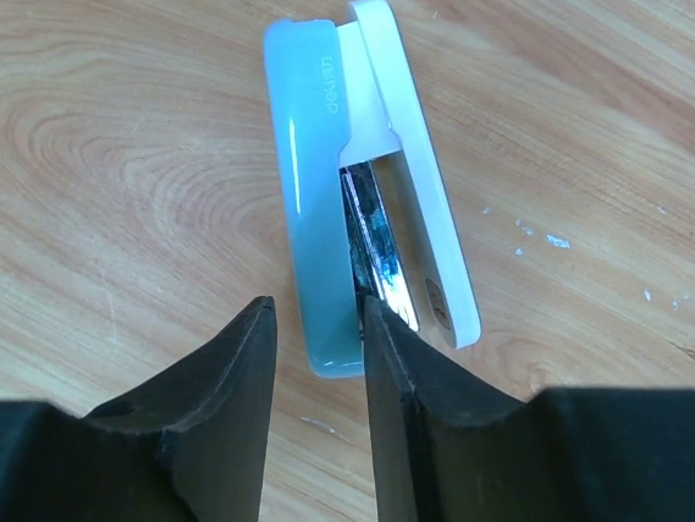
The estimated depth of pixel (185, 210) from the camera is 0.167 meters.
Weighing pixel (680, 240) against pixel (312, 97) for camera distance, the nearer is pixel (312, 97).
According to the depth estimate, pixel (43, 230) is 0.164 meters from the camera.
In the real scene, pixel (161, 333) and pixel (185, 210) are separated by 0.041 meters, point to point.
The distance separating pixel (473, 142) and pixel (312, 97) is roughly 0.063 meters.
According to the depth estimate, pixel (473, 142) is 0.174 meters from the camera.
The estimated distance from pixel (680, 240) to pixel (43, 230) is 0.214 meters.
